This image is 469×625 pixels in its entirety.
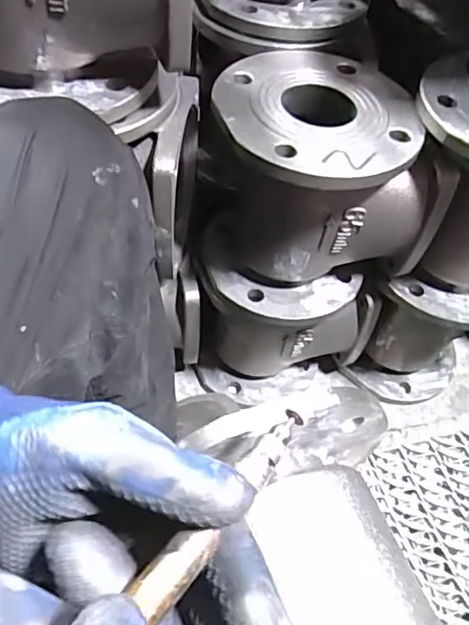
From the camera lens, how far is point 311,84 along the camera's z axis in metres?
0.487

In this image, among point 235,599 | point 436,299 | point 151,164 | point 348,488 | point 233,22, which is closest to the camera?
point 235,599

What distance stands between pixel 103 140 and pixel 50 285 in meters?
0.094

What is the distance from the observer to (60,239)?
1.062ft

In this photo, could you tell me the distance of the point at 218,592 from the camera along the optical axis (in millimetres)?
212

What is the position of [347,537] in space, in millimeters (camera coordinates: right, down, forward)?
(60, 118, 297)

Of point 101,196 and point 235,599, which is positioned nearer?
point 235,599

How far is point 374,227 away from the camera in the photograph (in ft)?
1.701

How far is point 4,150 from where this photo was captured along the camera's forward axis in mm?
307

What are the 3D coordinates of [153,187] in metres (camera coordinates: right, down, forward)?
(-0.066, -0.102, 0.451)

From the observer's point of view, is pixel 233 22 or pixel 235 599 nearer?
pixel 235 599

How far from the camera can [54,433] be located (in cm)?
20.9

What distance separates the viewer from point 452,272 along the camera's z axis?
572 millimetres

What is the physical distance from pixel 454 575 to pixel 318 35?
48.5 centimetres

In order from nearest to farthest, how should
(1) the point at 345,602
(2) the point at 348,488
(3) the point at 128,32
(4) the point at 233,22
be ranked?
(1) the point at 345,602 < (2) the point at 348,488 < (3) the point at 128,32 < (4) the point at 233,22

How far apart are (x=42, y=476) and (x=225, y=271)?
40.4 cm

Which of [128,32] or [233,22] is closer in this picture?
[128,32]

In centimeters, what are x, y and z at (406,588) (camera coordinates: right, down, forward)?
(8.8, 14.1, 28.8)

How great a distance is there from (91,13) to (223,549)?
345mm

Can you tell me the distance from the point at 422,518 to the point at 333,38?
442 mm

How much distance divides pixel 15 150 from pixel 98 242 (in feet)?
0.227

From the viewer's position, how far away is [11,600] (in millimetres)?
192

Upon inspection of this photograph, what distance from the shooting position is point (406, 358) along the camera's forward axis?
0.718 m
